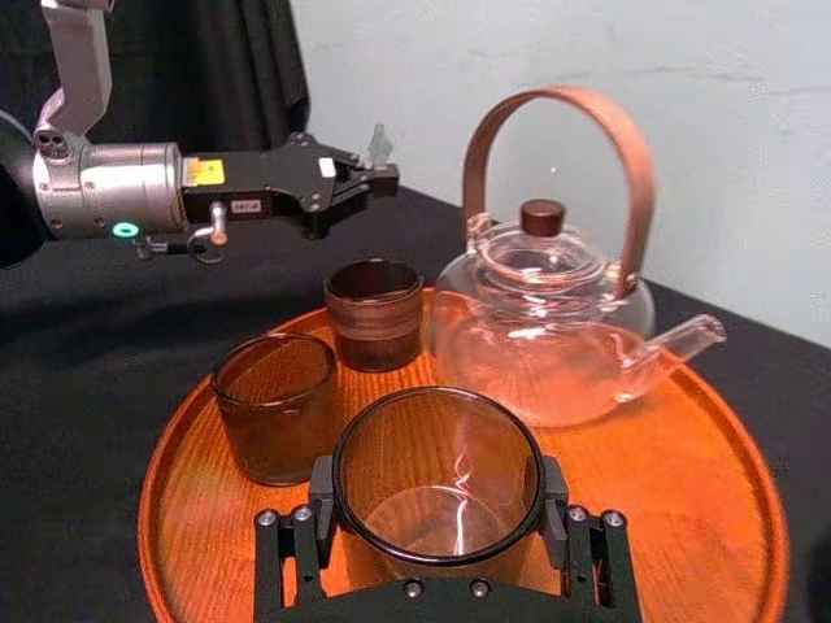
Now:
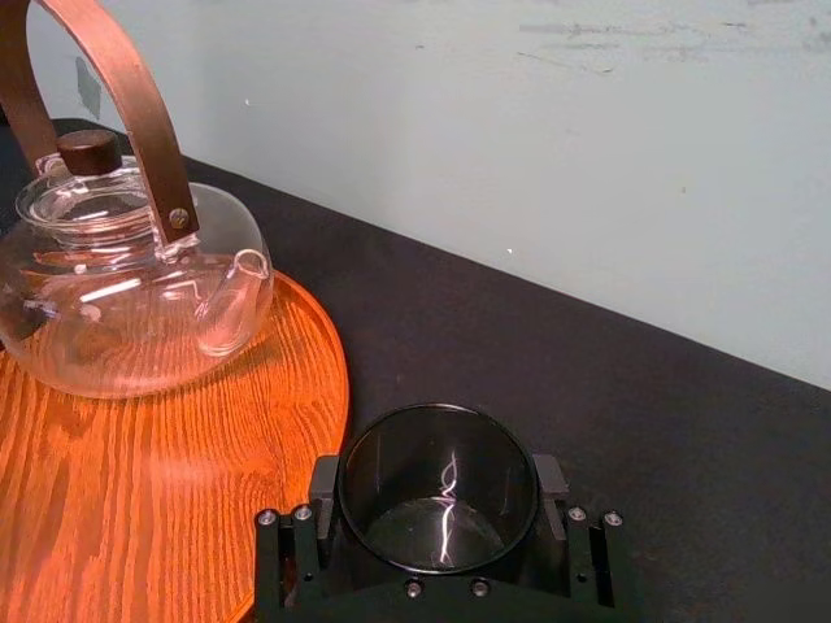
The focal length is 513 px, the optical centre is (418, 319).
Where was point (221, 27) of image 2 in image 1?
[551, 107]
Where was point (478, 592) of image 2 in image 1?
on the gripper
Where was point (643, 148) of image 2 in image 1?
out of view
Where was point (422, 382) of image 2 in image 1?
[810, 456]
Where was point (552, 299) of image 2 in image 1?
out of view
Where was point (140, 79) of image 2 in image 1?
[645, 167]
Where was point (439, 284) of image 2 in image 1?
[783, 360]
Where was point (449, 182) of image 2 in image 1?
[797, 261]
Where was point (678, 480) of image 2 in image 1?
out of view
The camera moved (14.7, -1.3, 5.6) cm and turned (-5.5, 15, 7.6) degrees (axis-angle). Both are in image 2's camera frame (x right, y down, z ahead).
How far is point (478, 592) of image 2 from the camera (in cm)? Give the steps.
Same point in image 1: it moves with the camera, so can't triangulate
Estimated depth ≈ 12.1 cm
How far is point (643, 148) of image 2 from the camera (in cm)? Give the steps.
Same point in image 1: out of view, so can't triangulate
Estimated depth ≈ 29.0 cm
